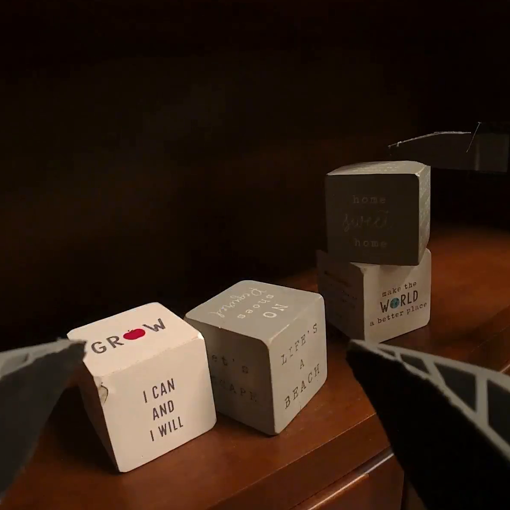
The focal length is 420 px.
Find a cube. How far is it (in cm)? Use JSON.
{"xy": [262, 331], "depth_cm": 26.7}
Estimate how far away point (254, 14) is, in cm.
32.0
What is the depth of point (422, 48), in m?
0.631
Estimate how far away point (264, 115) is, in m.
0.532
